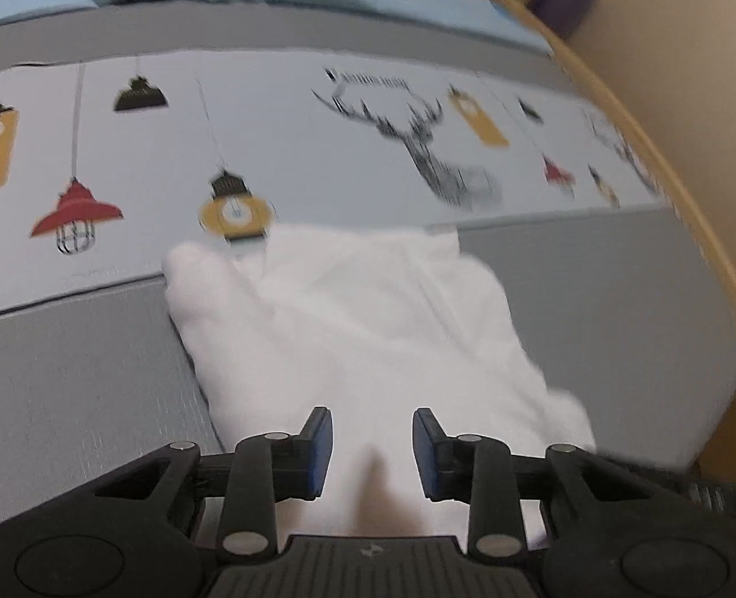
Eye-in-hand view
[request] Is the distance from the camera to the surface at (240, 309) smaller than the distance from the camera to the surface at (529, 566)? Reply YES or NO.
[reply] NO
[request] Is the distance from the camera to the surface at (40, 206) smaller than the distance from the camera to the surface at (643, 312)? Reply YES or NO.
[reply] YES
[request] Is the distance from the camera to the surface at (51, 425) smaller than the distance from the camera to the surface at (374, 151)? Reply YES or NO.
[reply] YES
